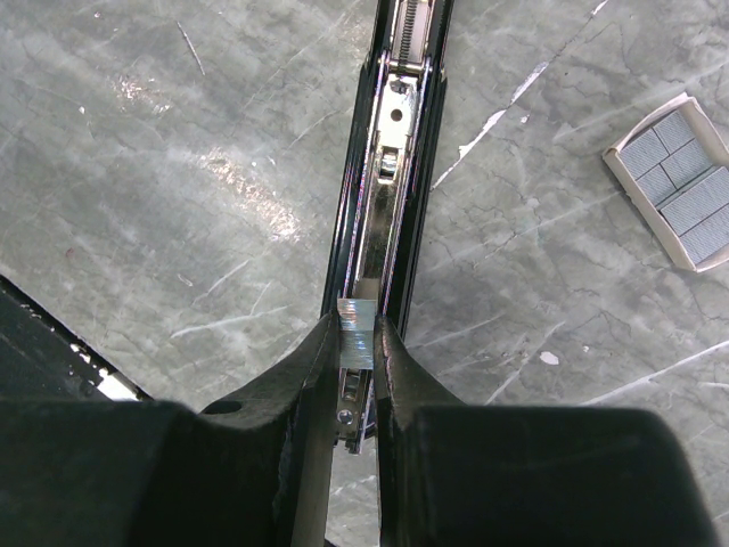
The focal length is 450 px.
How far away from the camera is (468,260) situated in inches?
7.11

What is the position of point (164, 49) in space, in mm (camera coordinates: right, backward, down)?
(-80, -171, -85)

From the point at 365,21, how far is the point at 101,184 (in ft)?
0.41

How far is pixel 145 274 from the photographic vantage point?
0.622 feet

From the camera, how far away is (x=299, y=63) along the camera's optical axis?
16.9 centimetres

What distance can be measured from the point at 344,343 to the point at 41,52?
0.17m

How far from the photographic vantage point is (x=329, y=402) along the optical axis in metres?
0.11

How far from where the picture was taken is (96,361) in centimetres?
19.9

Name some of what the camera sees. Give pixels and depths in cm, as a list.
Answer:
- opened stapler (388, 205): 15.9 cm
- staples (357, 334): 14.2 cm

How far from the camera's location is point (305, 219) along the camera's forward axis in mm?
181

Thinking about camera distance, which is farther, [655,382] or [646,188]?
[655,382]

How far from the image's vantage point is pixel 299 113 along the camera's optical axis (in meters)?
0.17

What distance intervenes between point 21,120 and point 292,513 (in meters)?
0.20

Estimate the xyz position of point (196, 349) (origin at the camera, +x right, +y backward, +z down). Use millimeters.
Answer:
(-77, -195, 34)

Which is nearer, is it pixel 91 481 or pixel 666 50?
pixel 91 481

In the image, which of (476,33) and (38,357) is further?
(38,357)

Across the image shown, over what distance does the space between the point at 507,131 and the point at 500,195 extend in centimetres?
2.4

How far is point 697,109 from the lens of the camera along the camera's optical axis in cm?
15.4
